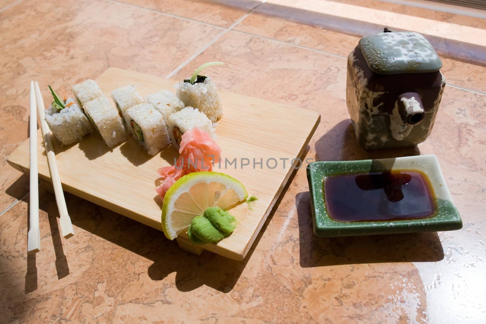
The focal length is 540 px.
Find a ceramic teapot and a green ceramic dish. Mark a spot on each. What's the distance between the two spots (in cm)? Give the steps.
Ceramic teapot: at (393, 89), depth: about 39.7 cm
Green ceramic dish: at (387, 226), depth: about 38.6 cm
Offset in the image plane: about 10.1 cm
Depth offset = 39.7 - 38.6 = 1.1 cm
Total distance = sqrt(offset in the image plane^2 + depth offset^2) = sqrt(10.1^2 + 1.1^2) = 10.2 cm
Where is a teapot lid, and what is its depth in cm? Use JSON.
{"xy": [399, 53], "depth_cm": 39.3}
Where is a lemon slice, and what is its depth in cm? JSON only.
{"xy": [198, 199], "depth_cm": 40.0}
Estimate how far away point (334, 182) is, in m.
0.423
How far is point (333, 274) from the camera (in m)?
0.400
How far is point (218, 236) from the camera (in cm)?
39.0
